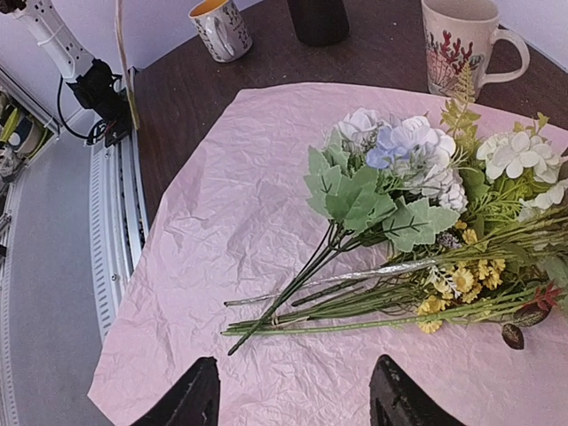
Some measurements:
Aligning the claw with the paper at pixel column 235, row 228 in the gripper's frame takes 6 cm left and 7 cm down.
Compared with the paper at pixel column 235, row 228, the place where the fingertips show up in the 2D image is lower.
